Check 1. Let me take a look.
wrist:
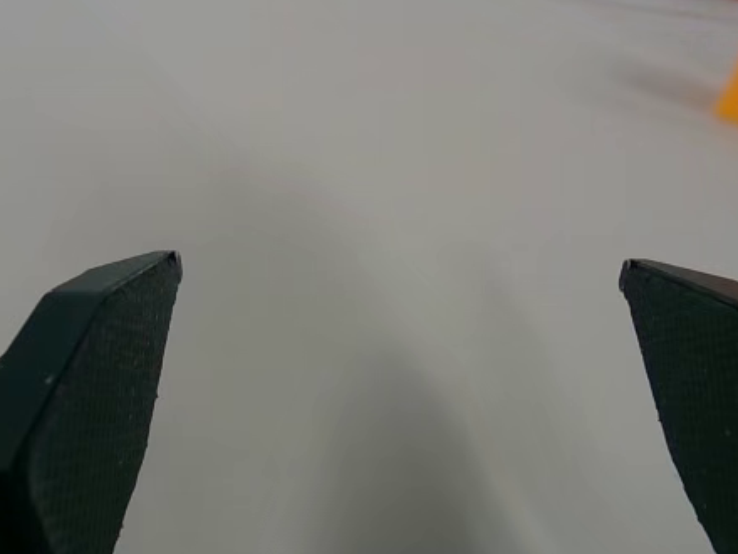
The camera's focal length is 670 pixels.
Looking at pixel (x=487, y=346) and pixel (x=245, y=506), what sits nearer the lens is pixel (x=245, y=506).
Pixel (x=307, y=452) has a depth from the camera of 13 centimeters.
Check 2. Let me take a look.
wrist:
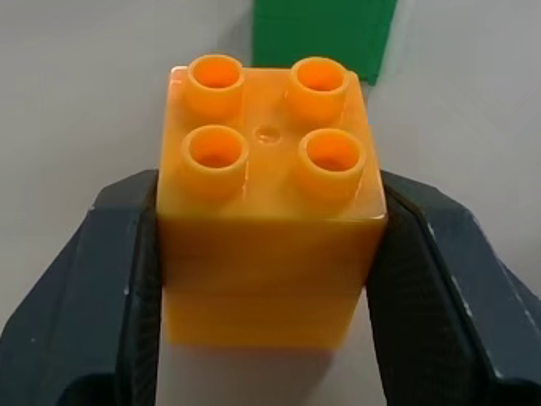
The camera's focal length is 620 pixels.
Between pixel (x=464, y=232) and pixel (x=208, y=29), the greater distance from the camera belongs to pixel (x=208, y=29).
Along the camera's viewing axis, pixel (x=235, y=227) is 8 centimeters out.
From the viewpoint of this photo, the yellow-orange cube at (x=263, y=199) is 8 centimeters away.
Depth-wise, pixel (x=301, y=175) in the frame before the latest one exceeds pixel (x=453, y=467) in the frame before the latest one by 7 centimeters.
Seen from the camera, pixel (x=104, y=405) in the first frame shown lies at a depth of 7 centimeters.
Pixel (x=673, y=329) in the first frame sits 9 centimeters from the camera.
